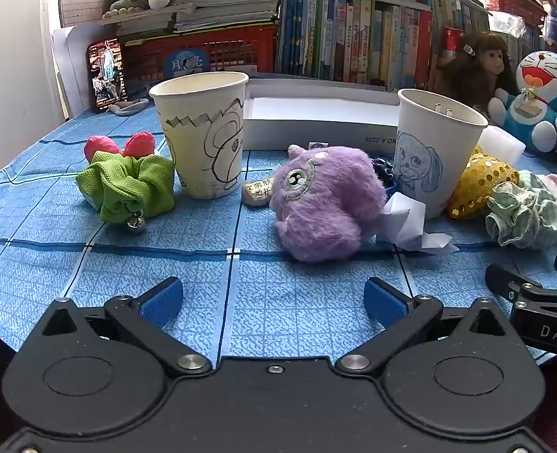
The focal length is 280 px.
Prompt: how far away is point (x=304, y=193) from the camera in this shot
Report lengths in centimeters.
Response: Roughly 16.8 cm.

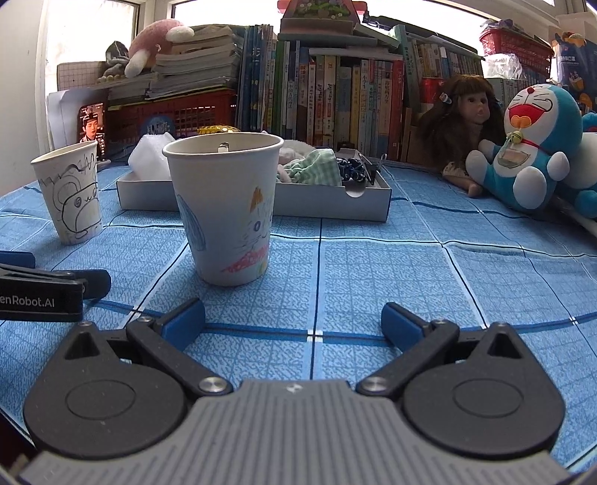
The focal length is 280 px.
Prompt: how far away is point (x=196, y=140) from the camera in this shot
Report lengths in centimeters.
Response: Roughly 18.3 cm.

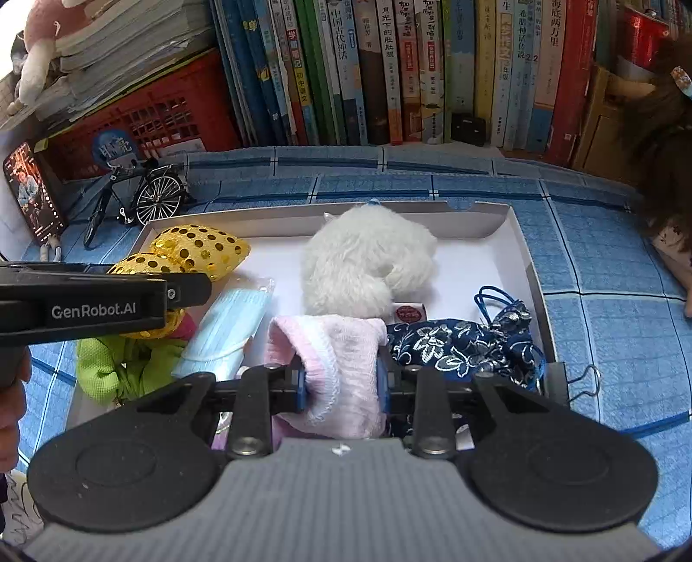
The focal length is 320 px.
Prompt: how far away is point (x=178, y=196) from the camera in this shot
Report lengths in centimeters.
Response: Roughly 30.5 cm.

